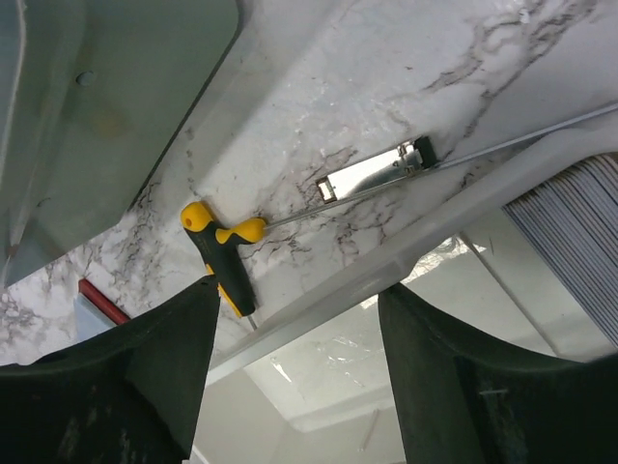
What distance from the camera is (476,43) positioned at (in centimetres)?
13.6

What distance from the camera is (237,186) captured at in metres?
0.22

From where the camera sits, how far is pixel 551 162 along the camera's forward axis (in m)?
0.12

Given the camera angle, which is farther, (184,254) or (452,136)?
(184,254)

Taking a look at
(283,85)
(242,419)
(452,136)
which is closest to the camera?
(452,136)

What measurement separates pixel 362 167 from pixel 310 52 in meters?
0.06

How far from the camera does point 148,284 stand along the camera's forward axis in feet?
0.99

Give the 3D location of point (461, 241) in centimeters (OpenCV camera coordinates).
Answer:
(6.6, 0.3, 16.7)

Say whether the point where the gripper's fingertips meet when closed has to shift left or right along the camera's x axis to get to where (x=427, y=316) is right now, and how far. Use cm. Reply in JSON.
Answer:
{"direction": "right", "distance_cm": 3.6}

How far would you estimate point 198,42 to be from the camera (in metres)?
0.15

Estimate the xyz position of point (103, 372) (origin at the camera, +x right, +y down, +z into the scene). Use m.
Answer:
(-0.037, 0.025, 0.067)

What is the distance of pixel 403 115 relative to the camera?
0.521 ft

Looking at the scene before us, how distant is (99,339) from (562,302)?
6.66 inches

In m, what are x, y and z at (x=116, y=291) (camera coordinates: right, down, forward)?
(-0.171, 0.049, 0.329)

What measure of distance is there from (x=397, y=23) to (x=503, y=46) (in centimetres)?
4.0

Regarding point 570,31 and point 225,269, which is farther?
point 225,269

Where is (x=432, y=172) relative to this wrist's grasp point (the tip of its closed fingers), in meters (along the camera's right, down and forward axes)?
(0.056, -0.046, 0.010)

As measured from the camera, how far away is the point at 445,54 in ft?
0.47

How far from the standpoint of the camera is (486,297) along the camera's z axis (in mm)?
171

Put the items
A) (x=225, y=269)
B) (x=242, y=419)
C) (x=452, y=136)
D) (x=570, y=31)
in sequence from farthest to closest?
1. (x=242, y=419)
2. (x=225, y=269)
3. (x=452, y=136)
4. (x=570, y=31)

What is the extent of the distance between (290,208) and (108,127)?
0.09 metres

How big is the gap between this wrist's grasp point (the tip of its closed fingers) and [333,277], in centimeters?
5.7

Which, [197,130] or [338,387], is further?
[338,387]

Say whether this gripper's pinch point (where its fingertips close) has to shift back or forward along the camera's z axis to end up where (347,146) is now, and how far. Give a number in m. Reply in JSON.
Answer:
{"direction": "forward", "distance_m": 0.026}

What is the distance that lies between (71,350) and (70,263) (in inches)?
12.51

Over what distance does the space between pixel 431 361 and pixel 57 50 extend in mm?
120

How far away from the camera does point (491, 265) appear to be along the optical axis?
6.49 inches
